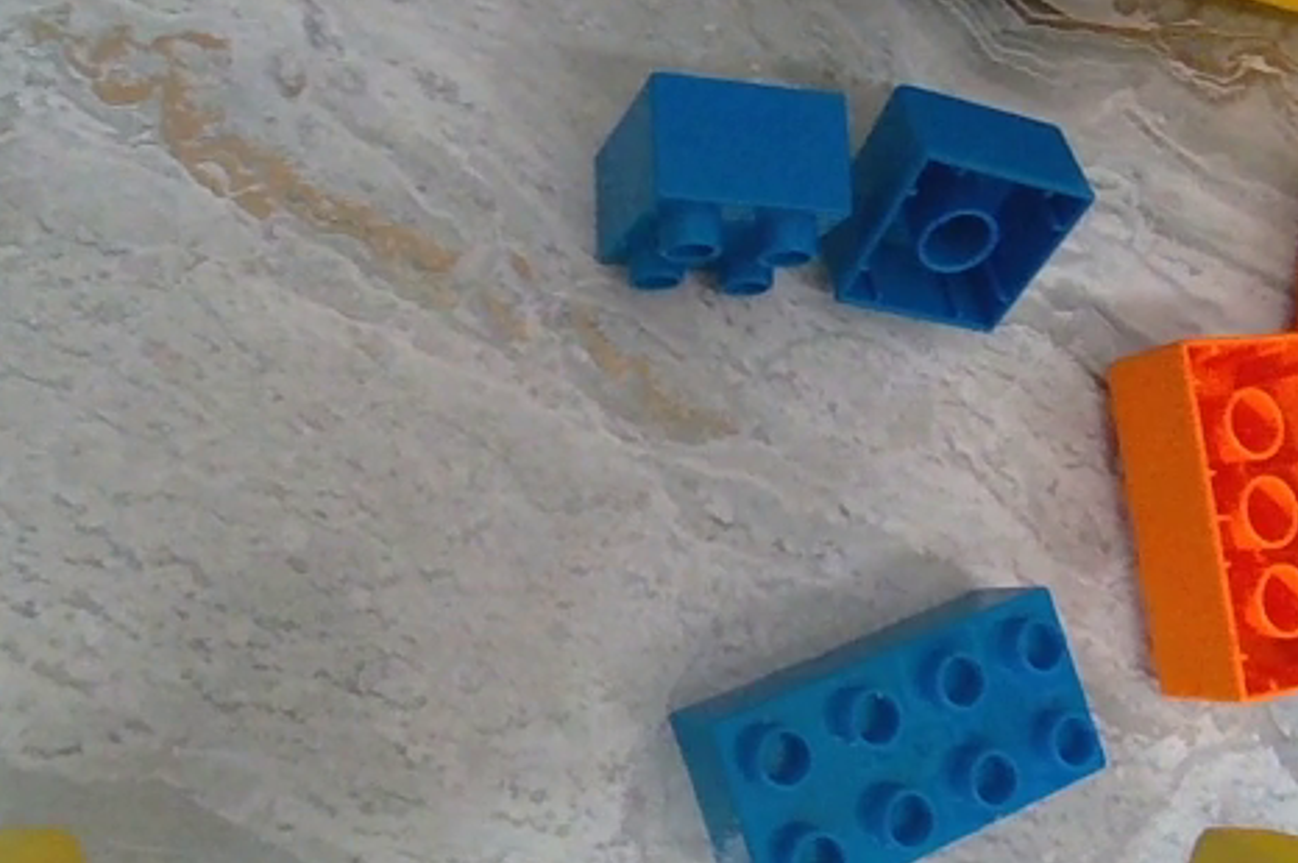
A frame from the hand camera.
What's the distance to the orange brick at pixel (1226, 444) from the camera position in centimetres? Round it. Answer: 19
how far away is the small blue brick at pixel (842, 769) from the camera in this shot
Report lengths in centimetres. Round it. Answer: 17
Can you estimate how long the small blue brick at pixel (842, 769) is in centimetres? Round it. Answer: 7
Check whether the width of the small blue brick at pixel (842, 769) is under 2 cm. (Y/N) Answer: N.
